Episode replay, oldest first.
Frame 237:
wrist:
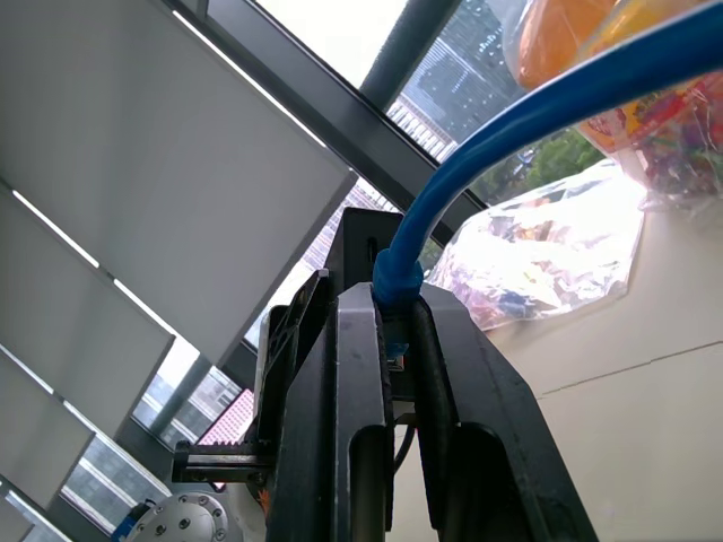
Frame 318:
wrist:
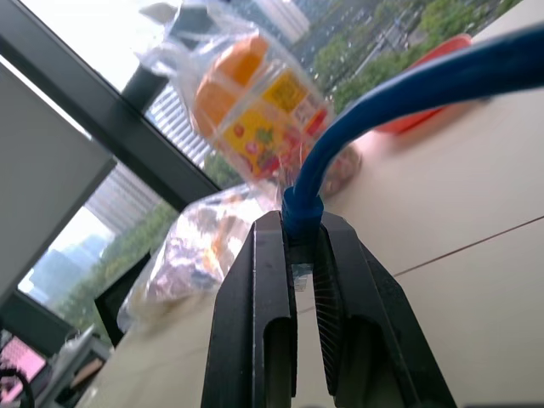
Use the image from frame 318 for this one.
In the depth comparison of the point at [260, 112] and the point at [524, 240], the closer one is the point at [524, 240].
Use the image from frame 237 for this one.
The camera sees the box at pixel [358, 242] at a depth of 14.7cm.
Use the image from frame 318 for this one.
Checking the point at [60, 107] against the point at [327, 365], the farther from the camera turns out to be the point at [60, 107].
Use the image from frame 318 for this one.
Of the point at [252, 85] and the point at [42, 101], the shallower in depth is the point at [252, 85].
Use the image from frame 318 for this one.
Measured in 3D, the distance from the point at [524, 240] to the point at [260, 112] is 26.8cm.
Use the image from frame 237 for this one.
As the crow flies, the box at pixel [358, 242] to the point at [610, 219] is 37.1cm.
